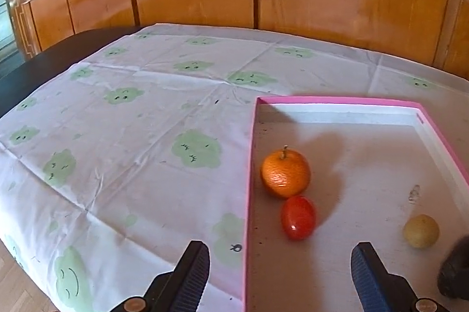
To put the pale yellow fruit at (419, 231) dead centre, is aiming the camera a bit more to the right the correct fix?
yes

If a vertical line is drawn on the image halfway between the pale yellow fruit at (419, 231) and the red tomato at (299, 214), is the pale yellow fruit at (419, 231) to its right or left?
right

